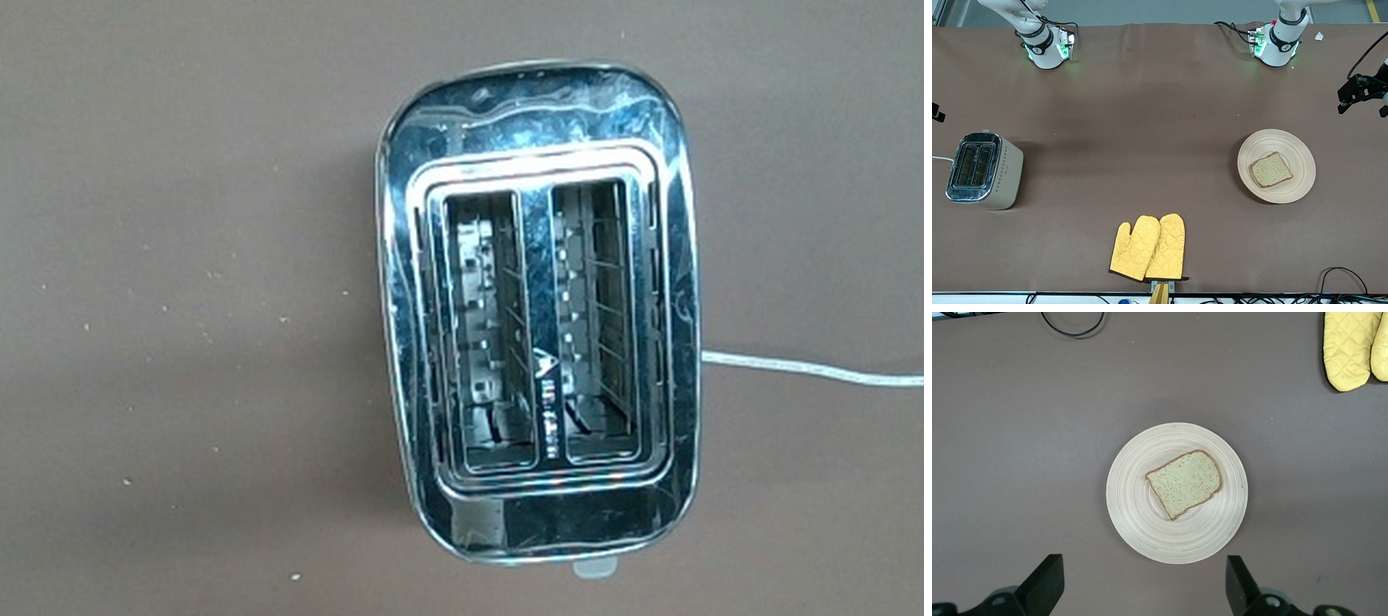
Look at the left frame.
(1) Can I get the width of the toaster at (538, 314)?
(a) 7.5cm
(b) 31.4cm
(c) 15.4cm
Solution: c
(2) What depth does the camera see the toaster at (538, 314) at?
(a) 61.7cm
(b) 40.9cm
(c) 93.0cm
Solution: b
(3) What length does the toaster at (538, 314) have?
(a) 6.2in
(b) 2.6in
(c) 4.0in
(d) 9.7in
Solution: d
